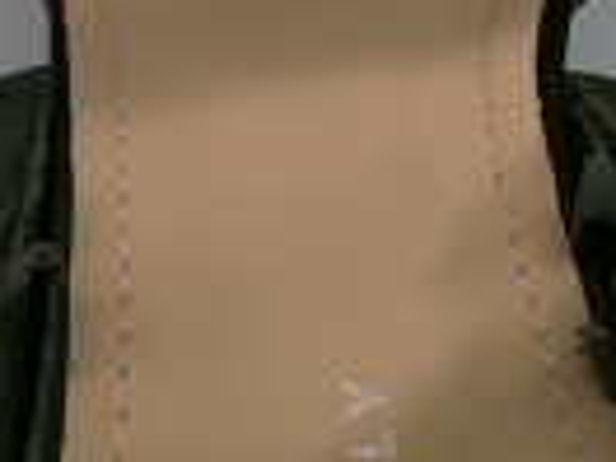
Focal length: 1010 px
| range to the spot at pixel [291, 170] | 3.5in |
| the spot at pixel [151, 81] depth (from camera) | 3.6in |
| the spot at pixel [170, 81] camera range | 3.6in |
| the spot at pixel [427, 427] camera range | 3.1in |
